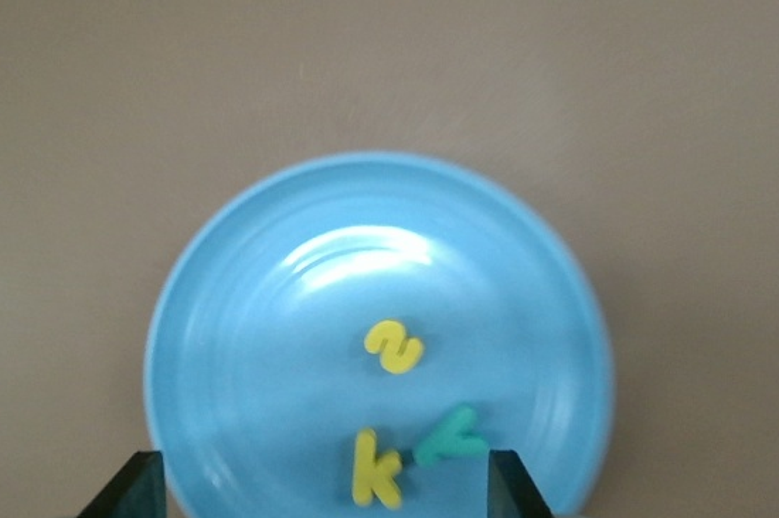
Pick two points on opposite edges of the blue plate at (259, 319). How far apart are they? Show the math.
True size ≈ 20.0 cm
Opposite edges: (145, 370), (611, 370)
Size in pixels = 611 - 145 = 466 px
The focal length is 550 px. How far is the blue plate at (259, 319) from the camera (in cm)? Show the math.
Depth = focal length × true size / size in pixels = 550 × 20.0 / 466 = 23.6 cm
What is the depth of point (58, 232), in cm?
27.0
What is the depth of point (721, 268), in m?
0.250
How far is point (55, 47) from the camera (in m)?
0.271
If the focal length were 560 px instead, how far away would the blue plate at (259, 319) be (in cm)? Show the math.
Depth = focal length × true size / size in pixels = 560 × 20.0 / 466 = 24.0 cm
